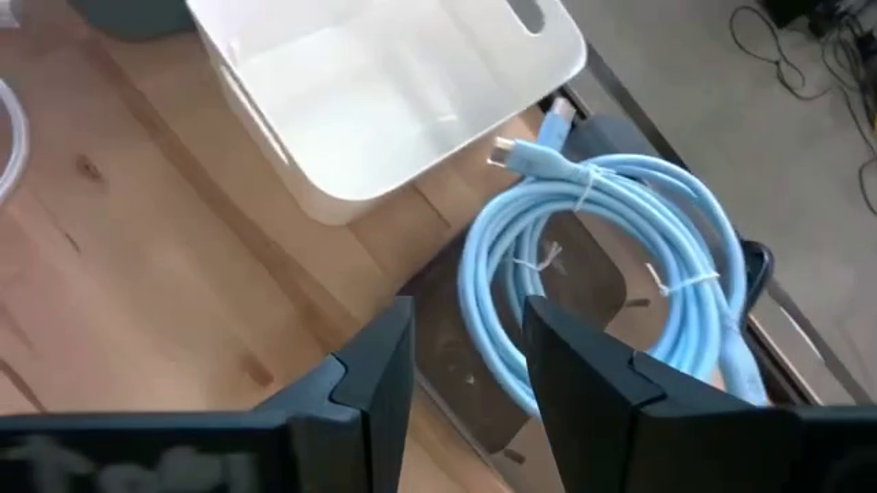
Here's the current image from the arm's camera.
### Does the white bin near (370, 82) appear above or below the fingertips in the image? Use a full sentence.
In the image, the white bin near (370, 82) is above the fingertips.

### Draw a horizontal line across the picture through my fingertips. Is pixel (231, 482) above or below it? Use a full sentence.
In the picture, pixel (231, 482) is below the fingertips.

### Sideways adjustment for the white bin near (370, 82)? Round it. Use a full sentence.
The lateral offset of the white bin near (370, 82) from the gripper fingertips is 6 cm left.

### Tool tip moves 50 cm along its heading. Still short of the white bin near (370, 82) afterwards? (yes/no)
No.

